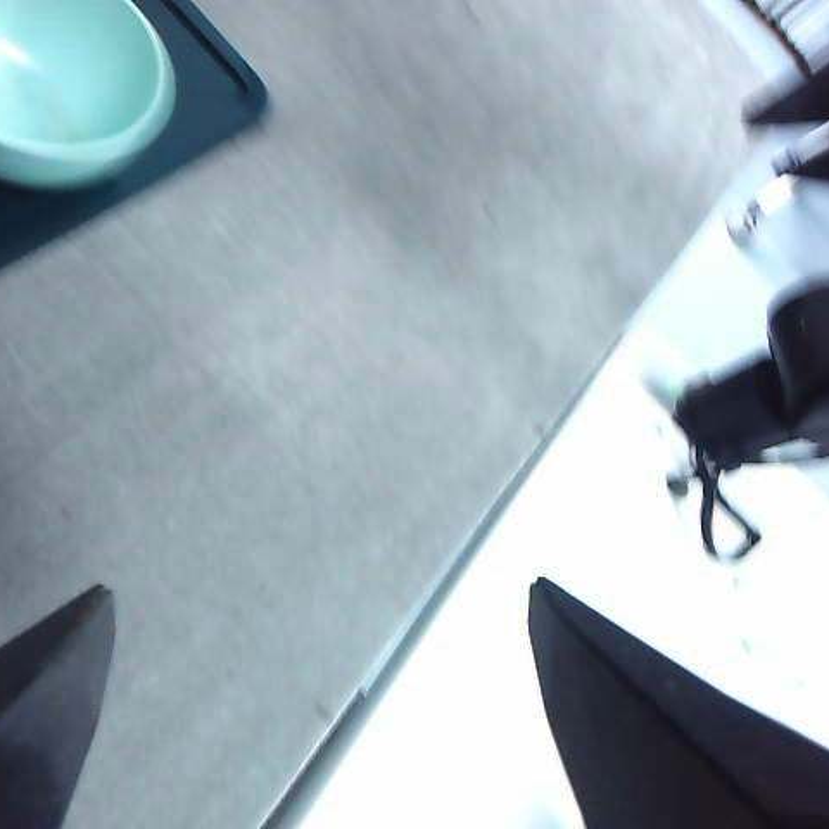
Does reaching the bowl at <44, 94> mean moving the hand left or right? left
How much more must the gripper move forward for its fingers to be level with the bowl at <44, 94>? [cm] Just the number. 32.5
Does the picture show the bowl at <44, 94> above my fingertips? yes
